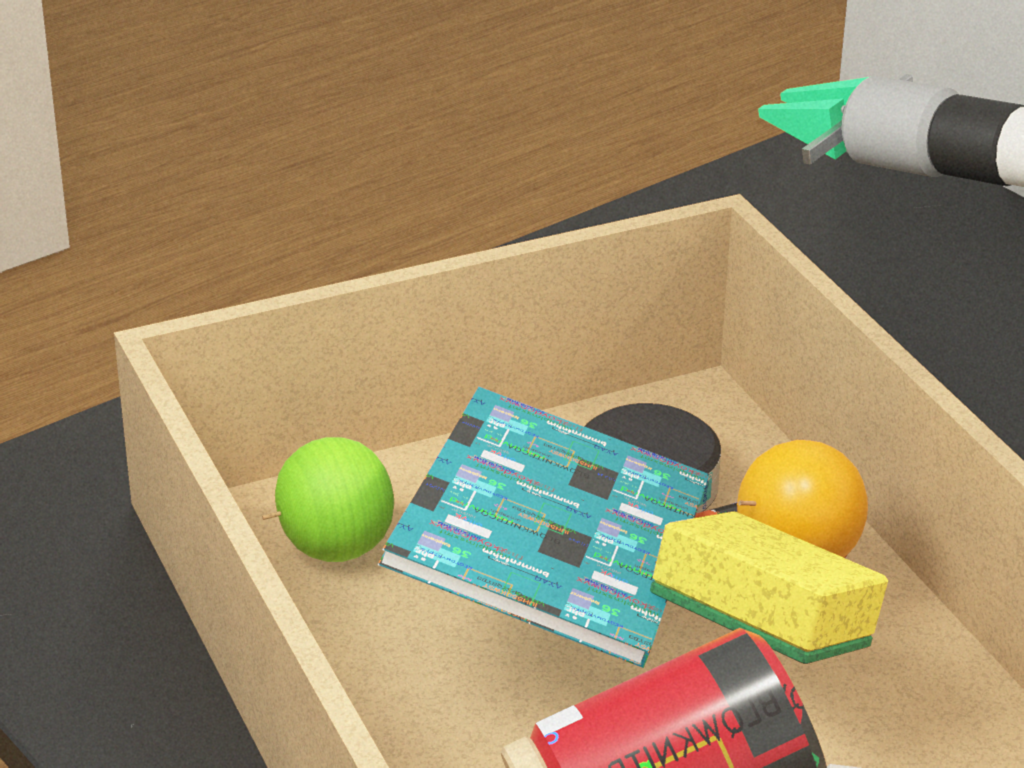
From the lens, the book located at (546,524) is about 1.2 m away.
From pixel (767,430) to the book located at (546,524) it is 0.3 m.
The estimated depth of pixel (236,207) from the camera is 2.9 m.
From where the picture was taken, the sponge located at (769,586) is about 1.1 m away.
